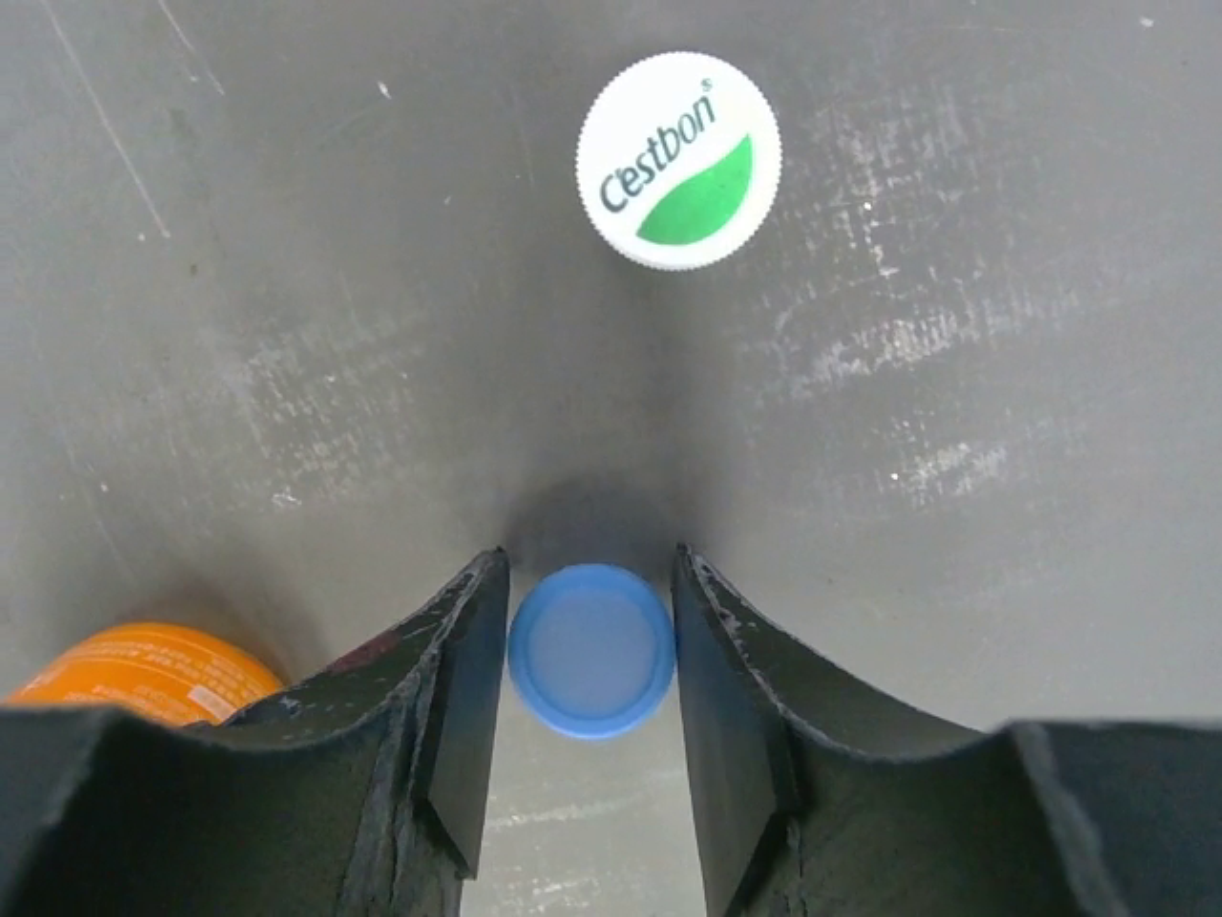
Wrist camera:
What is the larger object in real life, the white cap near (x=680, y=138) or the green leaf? white cap
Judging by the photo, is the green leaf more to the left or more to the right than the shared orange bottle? right
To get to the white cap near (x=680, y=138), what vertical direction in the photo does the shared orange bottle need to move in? up
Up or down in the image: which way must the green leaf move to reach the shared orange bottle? down
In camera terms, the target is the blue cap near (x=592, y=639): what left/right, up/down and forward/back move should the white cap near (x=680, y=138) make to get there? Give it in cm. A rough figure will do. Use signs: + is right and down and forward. -1, +8, +3
